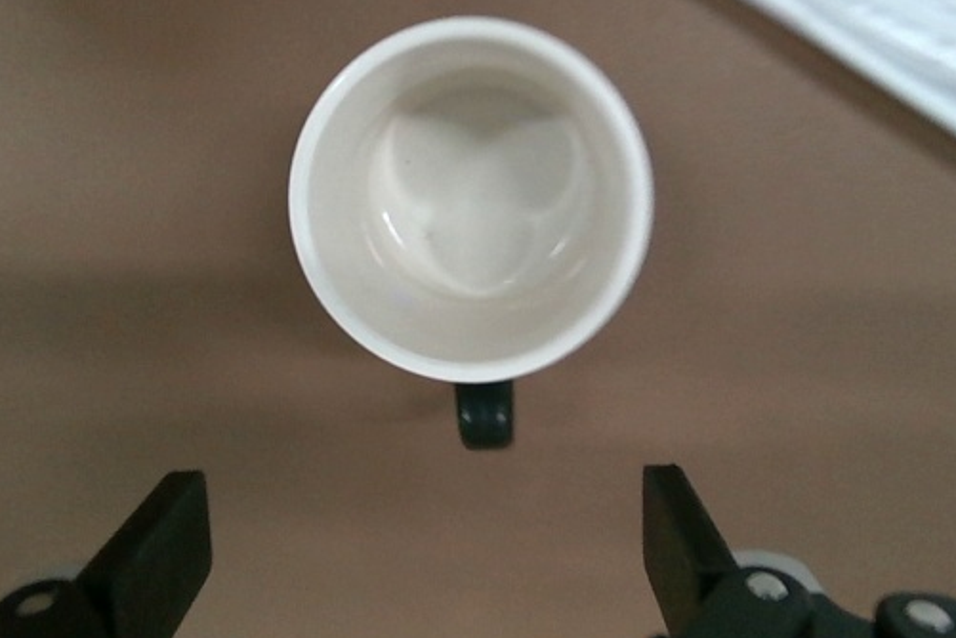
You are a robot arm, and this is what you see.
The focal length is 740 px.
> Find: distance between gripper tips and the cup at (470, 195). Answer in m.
0.116 m.
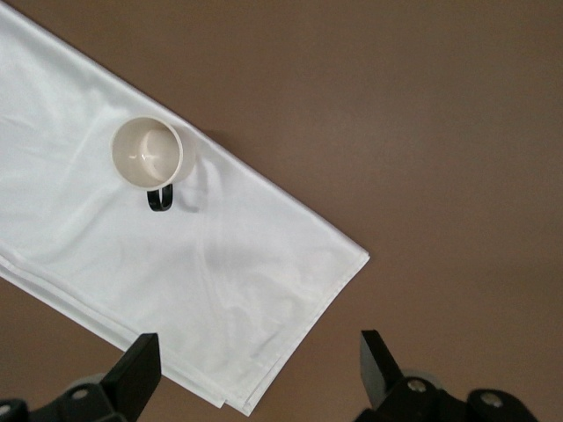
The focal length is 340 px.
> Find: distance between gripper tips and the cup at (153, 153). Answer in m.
0.423 m.
